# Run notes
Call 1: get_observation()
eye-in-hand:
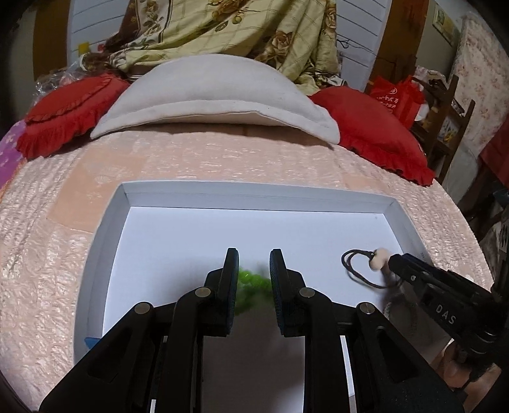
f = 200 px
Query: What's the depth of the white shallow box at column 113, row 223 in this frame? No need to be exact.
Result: 15 centimeters.
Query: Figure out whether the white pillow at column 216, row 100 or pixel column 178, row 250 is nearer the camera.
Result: Pixel column 178, row 250.
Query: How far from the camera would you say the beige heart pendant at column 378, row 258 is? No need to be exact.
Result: 18 centimeters.
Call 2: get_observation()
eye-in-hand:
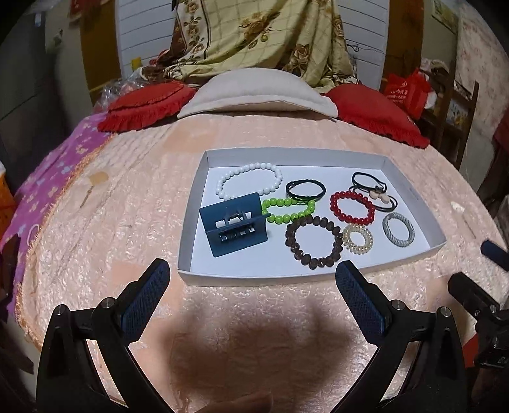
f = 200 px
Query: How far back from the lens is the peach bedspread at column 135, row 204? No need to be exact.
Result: 26 centimeters.
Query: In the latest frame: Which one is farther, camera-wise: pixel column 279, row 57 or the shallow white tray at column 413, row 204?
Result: Pixel column 279, row 57.
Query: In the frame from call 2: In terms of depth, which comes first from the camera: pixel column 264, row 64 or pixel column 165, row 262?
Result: Pixel column 165, row 262.
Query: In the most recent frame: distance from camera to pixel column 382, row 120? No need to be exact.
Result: 47 centimeters.
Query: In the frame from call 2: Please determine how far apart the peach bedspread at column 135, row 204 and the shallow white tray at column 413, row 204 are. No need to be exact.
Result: 43 centimeters.
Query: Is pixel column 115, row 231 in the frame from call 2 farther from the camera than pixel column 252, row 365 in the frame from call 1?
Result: Yep.
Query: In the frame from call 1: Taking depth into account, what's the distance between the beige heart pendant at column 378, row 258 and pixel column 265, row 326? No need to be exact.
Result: 14 centimeters.
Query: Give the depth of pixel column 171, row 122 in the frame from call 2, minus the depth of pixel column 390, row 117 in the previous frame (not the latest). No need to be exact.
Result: 10 centimeters.
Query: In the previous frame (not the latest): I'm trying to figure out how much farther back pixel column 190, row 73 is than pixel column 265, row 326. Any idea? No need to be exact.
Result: 13 centimeters.
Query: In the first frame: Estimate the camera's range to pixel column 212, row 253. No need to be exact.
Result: 17 centimeters.
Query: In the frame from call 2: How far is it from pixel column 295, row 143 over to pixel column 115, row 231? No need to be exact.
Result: 35 centimeters.
